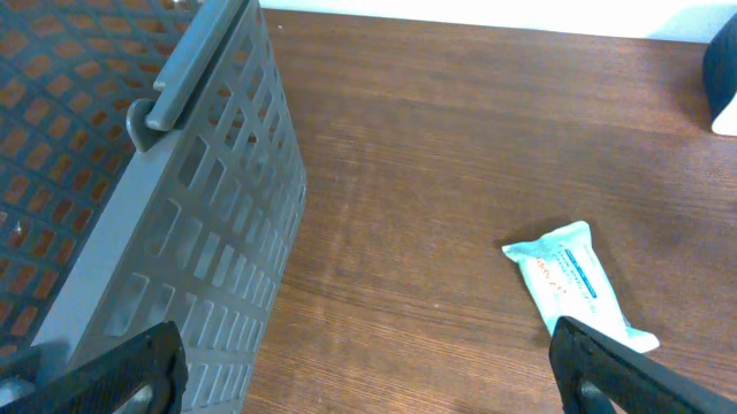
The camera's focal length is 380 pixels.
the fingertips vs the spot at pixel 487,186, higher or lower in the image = lower
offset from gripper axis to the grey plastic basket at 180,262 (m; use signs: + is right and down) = [-0.098, 0.038]
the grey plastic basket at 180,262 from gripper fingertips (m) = 0.138
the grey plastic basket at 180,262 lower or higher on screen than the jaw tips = higher
